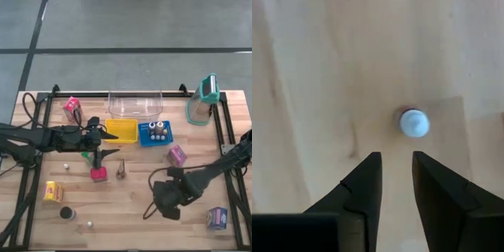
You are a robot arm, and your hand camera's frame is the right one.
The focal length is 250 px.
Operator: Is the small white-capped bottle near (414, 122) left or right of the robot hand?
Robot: right
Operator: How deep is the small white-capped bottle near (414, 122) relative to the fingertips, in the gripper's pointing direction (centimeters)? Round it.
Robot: about 5 centimeters
